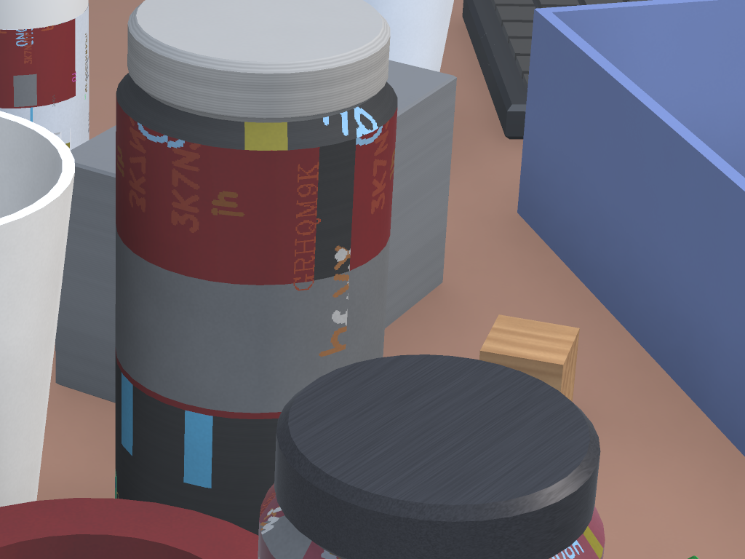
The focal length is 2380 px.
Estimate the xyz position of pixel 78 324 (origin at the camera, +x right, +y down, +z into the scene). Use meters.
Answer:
(-0.085, 0.013, 0.687)

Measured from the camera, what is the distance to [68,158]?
57.1 centimetres

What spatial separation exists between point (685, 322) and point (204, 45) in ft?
0.714

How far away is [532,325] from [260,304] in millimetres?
150

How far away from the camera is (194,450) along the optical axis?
585mm

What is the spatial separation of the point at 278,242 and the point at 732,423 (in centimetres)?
18.7

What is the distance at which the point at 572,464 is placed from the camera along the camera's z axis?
16.01 inches

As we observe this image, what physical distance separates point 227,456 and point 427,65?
0.297m

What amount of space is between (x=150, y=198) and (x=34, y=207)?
0.031 meters

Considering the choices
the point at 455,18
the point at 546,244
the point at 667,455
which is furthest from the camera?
the point at 455,18

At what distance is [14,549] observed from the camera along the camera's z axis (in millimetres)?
535

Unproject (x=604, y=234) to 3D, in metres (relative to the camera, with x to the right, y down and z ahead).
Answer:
(0.074, -0.015, 0.759)

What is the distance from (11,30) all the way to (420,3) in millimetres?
168

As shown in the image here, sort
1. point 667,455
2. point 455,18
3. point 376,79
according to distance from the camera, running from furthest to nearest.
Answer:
point 455,18 → point 667,455 → point 376,79

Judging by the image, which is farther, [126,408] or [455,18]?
[455,18]

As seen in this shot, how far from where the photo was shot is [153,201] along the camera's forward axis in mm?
564

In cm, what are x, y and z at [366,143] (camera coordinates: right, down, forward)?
(-0.1, -3.2, 56.1)

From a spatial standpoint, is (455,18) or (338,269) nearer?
(338,269)

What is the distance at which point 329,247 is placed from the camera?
1.854ft

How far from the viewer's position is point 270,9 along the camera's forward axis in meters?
0.576

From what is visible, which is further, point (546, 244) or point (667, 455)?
point (546, 244)

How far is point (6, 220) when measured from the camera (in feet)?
1.764

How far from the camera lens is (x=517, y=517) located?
0.395 meters
